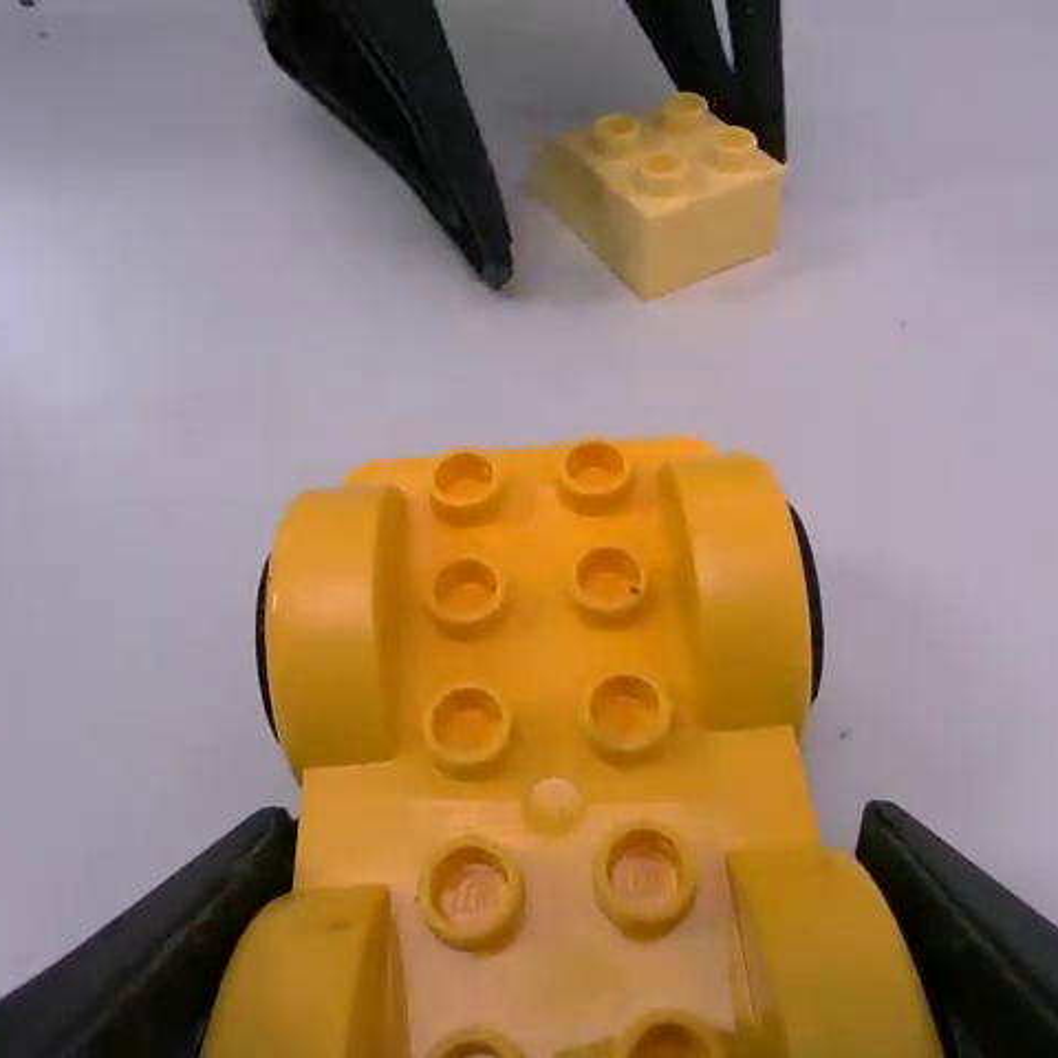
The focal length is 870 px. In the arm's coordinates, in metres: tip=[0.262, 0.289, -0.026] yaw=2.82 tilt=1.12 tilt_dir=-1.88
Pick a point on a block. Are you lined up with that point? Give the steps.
Block: pixel (673, 192)
Going straight down, the gripper lands at: (582, 856)
Gap right in the picture ≈ 0.017 m
Gap up in the picture ≈ 0.119 m
Picture right, in the arm's axes = (cos(yaw), sin(yaw)) = (cos(2.82), sin(2.82)) = (-0.949, 0.316)
Picture up, in the arm's axes = (-sin(yaw), cos(yaw)) = (-0.316, -0.949)
Move = gap right × picture right + gap up × picture up = 0.017 × (-0.949, 0.316) + 0.119 × (-0.316, -0.949) = (-0.054, -0.108) m
New position = tip + move = (0.262, 0.289) + (-0.054, -0.108) = (0.208, 0.181) m
Length of the move = √((-0.054)² + (-0.108)²) = 0.121 m
Lined up (within 0.02 m)? 0.121 ≥ 0.02, so no
